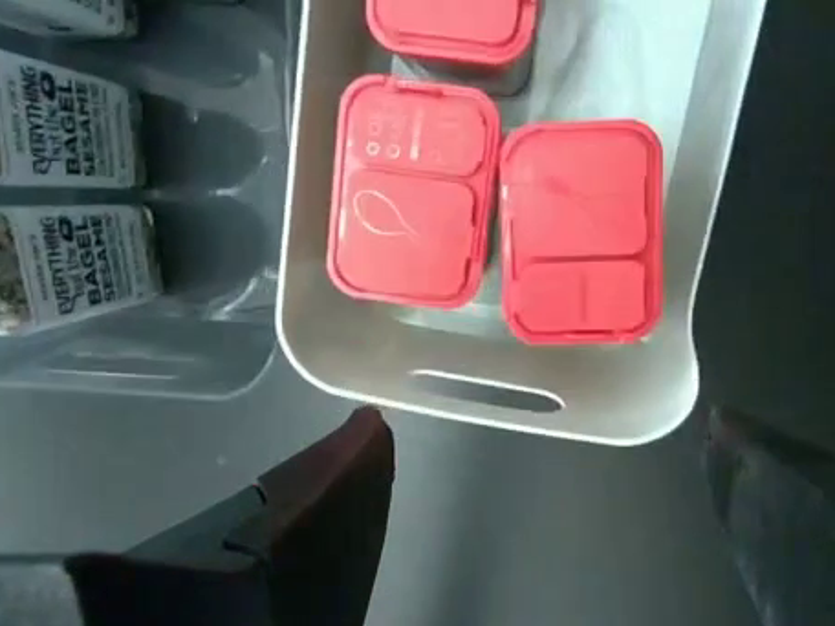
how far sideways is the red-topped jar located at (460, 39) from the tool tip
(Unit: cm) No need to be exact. left: 2
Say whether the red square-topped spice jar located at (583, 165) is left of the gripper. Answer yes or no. no
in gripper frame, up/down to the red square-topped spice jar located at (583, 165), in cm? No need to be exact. up: 4
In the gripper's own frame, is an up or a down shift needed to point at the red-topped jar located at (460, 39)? up
